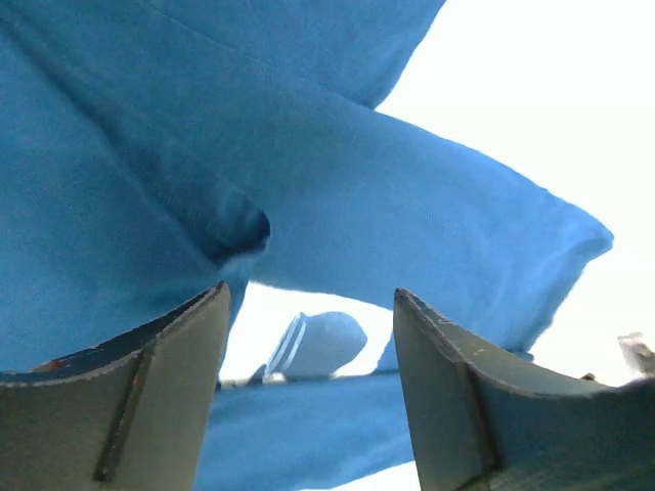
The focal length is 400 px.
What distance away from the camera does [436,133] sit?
23.7 cm

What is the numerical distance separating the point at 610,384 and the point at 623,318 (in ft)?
0.380

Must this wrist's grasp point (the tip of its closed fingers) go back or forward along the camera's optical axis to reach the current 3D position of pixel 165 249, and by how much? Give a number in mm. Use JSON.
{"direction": "forward", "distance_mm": 26}

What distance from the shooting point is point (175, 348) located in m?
0.098

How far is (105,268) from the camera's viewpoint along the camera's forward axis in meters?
0.165

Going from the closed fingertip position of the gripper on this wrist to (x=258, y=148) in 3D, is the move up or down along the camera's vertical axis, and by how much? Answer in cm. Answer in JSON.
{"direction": "up", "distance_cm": 6.2}

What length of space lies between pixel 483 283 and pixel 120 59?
310mm

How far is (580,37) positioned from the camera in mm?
269

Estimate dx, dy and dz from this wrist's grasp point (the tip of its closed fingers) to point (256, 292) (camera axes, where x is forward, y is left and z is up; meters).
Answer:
(0.065, 0.031, -0.006)

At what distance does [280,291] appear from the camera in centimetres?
22.4

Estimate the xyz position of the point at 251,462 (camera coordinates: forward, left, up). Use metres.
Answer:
(0.271, 0.051, -0.146)

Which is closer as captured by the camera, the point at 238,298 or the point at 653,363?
the point at 238,298

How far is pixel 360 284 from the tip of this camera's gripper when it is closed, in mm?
112

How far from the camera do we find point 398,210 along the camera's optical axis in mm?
245

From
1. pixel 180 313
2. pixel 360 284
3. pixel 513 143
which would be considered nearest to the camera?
pixel 180 313

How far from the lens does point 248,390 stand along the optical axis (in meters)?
0.239

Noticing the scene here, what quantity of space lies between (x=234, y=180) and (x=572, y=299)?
1.516 ft

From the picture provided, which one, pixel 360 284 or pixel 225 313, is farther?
pixel 360 284

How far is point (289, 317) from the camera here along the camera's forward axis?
0.236 meters

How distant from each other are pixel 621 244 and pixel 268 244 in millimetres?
487

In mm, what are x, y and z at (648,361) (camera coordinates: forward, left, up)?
(314, -256, -90)

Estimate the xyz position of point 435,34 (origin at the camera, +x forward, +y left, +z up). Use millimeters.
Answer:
(205, -56, 110)

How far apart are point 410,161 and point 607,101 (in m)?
0.215

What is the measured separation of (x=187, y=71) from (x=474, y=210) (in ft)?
0.684

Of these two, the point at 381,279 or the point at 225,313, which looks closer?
the point at 225,313

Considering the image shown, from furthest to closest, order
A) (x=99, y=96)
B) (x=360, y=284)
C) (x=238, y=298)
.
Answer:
(x=360, y=284) → (x=238, y=298) → (x=99, y=96)

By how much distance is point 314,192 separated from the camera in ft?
0.674
